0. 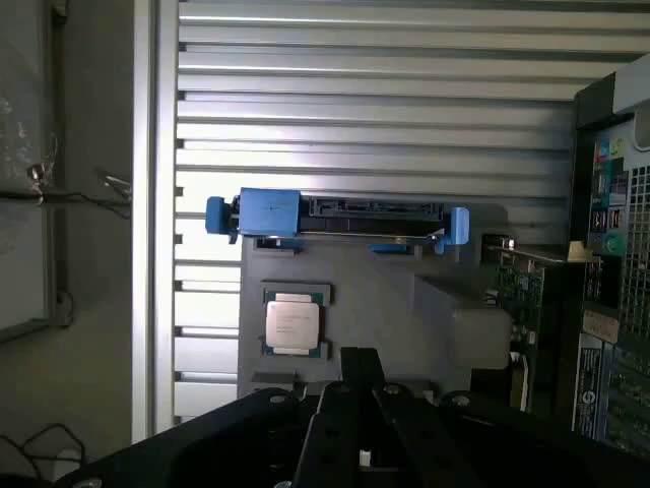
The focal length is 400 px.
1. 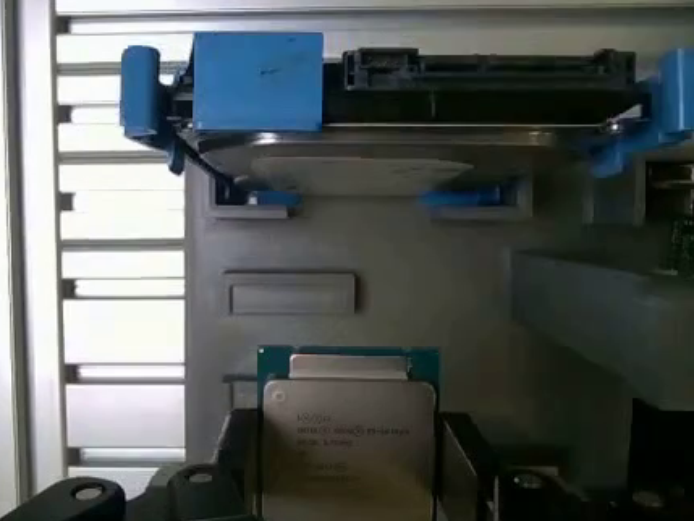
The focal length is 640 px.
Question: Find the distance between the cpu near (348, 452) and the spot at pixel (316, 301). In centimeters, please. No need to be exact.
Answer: 13

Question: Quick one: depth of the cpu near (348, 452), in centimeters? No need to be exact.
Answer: 15

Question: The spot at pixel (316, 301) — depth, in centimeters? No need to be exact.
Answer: 27

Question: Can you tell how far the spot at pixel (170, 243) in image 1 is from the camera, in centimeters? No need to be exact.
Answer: 28

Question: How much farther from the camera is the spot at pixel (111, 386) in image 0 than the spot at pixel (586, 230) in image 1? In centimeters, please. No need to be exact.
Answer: 91

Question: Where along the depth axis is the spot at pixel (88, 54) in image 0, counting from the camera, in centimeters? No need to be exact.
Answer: 112

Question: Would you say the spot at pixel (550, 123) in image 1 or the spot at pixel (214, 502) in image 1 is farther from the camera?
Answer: spot at pixel (550, 123) in image 1

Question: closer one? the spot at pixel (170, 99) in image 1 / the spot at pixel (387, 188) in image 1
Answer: spot at pixel (170, 99) in image 1

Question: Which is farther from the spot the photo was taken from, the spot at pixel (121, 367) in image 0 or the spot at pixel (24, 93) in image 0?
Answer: spot at pixel (121, 367) in image 0

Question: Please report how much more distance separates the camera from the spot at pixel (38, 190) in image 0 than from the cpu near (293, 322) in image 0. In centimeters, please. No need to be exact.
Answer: 19

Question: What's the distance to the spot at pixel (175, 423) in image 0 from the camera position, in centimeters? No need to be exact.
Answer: 35

